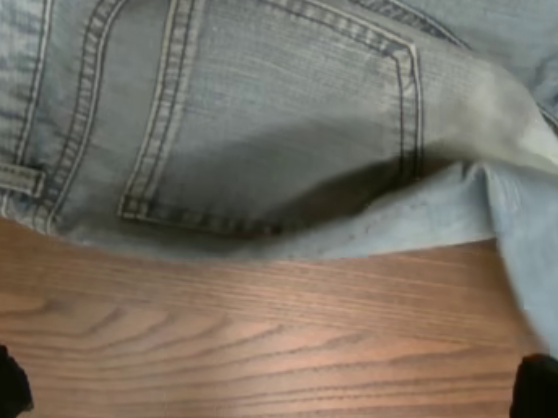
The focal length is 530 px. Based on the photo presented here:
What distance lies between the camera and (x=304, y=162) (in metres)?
0.279

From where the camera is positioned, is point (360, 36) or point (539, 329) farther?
point (539, 329)

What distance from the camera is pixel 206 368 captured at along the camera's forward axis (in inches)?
12.57

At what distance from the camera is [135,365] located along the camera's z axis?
31.5cm

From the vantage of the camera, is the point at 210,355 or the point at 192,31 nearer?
the point at 192,31

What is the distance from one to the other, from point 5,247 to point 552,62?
0.307 meters

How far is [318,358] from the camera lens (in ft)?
1.058

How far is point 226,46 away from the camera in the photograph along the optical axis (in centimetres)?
25.7

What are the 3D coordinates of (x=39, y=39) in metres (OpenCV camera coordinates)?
(-0.117, -0.083, 0.250)

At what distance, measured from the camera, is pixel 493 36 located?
264mm

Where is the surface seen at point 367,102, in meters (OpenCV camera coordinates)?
(0.045, -0.055, 0.270)

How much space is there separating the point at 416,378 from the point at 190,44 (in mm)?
238

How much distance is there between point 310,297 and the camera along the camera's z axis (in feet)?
1.012

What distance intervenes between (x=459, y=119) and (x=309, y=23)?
0.304 ft

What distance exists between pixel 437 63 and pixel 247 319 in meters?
0.176

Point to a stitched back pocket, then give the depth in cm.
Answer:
[265,107], 26.9 cm

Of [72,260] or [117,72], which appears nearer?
[117,72]

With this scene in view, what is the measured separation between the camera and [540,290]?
11.22 inches
